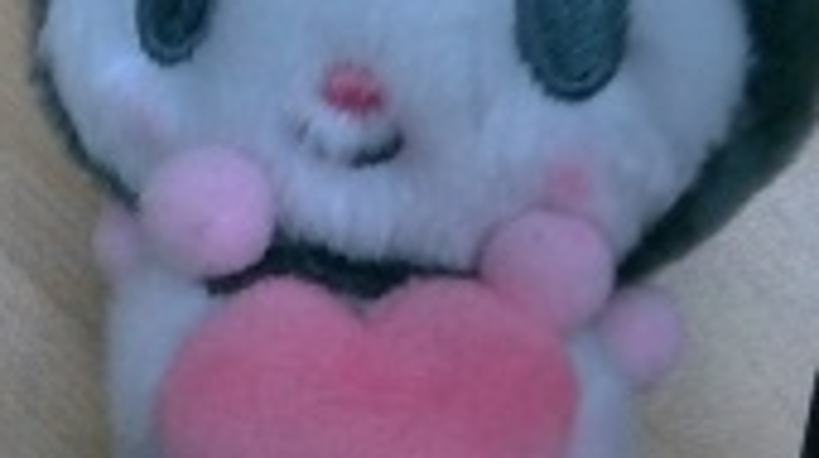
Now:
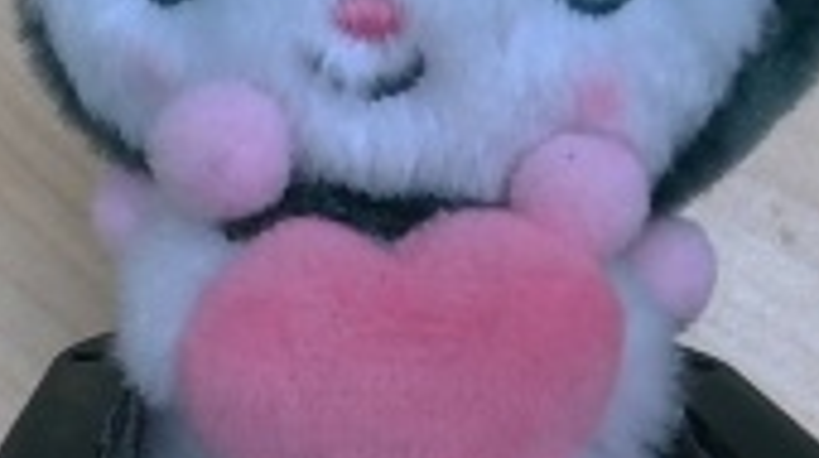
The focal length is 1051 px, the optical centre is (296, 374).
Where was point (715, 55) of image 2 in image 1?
moved
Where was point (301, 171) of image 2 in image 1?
moved
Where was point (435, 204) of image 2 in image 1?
moved
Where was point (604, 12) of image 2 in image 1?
moved
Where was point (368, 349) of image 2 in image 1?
moved
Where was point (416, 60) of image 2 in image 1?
moved
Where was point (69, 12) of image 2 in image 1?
moved
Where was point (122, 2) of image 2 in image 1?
moved
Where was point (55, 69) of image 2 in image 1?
on the gripper
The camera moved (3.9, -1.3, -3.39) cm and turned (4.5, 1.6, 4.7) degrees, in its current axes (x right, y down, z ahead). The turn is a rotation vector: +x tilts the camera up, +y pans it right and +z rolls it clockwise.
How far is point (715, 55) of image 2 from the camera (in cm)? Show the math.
Same point in image 1: it moved, so can't triangulate
Depth ≈ 6.5 cm
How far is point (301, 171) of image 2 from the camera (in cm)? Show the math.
Same point in image 1: it moved, so can't triangulate
Depth ≈ 6.7 cm
